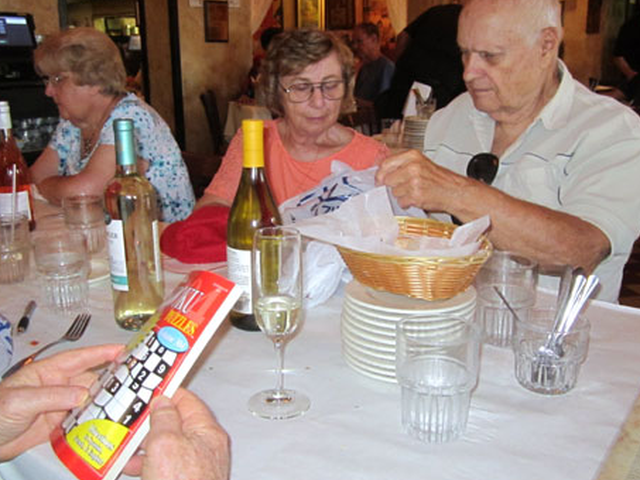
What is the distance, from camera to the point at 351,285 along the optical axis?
1192 millimetres

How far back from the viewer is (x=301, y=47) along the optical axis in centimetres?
220

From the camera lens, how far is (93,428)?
30.7 inches

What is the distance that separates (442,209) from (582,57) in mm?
8915

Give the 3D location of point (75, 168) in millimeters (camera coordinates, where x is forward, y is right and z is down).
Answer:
(2771, -1096, -320)

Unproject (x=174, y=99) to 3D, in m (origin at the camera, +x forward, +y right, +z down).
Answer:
(6.87, -1.62, -1.56)

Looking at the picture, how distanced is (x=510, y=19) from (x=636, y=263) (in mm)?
3544

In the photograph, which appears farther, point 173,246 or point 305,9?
point 305,9

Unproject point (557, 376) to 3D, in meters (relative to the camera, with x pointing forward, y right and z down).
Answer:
(1.03, 0.39, 0.22)

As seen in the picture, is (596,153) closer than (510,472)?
No

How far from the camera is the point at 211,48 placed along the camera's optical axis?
279 inches

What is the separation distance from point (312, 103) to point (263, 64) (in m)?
0.28

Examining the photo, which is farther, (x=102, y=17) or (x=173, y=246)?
(x=102, y=17)

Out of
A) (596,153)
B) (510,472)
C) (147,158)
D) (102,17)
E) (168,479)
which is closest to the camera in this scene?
(168,479)

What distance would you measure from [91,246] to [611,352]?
1.38 metres

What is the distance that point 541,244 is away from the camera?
4.81 ft

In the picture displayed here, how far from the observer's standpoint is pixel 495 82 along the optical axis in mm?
1778

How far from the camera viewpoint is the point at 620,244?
162 cm

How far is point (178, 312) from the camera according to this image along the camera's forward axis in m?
0.81

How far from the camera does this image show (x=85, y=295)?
1443mm

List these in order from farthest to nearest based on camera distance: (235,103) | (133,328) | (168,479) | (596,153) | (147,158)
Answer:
(235,103) > (147,158) > (596,153) > (133,328) > (168,479)

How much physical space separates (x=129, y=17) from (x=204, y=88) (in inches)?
103

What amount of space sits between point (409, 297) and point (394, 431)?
0.26 metres
